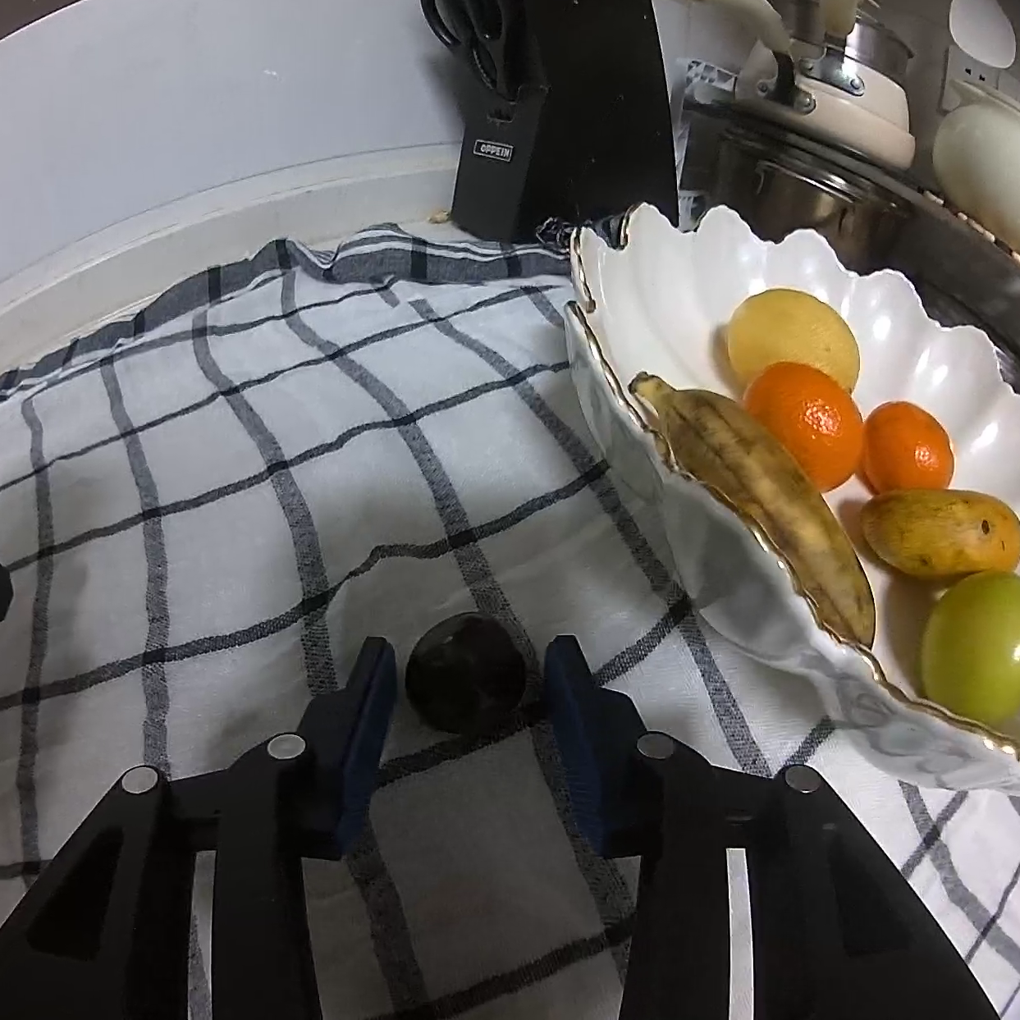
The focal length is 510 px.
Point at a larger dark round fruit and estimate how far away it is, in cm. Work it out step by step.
Position in the image: (463, 670)
Edge pixels: (413, 706), (515, 645)
Size in the image = √((515 - 413)² + (706 - 645)²) = 119 px
Real size ≈ 2.8 cm
Distance from the camera = focal length × real size / size in the image = 510 × 2.8 / 119 = 12.0 cm
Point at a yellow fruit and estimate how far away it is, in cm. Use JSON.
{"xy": [773, 325], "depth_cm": 16.2}
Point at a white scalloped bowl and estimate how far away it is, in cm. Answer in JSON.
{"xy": [655, 303], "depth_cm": 18.8}
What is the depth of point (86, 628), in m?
0.131
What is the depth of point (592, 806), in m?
0.072
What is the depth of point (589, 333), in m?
0.104
